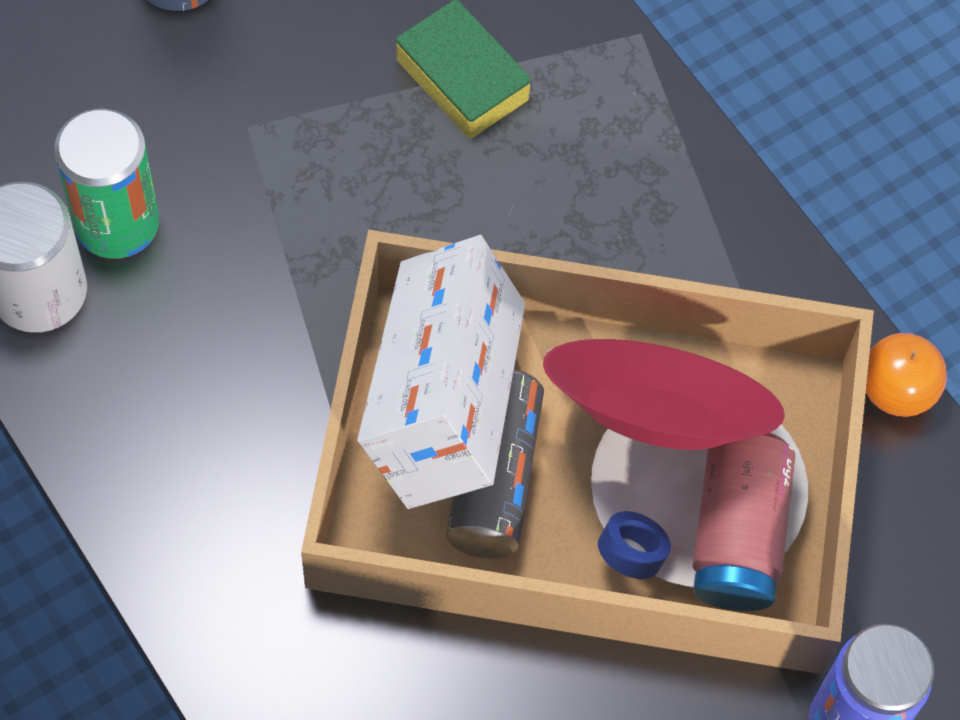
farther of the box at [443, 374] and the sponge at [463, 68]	sponge
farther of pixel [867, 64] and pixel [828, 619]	pixel [867, 64]
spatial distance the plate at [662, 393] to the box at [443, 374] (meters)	0.19
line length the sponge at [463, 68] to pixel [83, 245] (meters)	0.33
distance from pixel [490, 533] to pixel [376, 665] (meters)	0.13
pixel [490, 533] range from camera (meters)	1.64
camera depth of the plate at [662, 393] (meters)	1.68
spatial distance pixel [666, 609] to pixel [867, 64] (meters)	1.54
